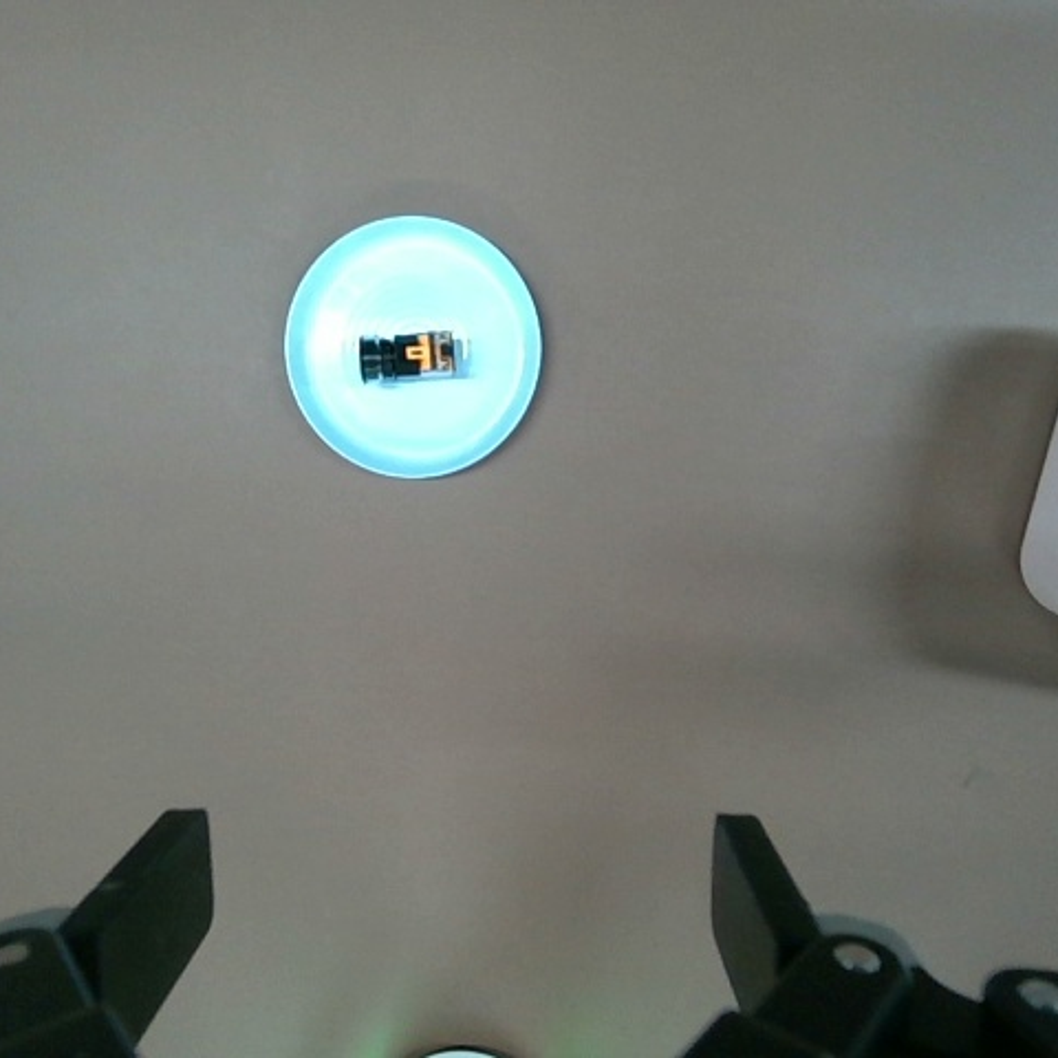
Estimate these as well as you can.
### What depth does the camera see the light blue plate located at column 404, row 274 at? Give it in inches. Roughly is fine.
~24 in

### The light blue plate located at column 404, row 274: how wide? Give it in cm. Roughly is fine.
~18 cm

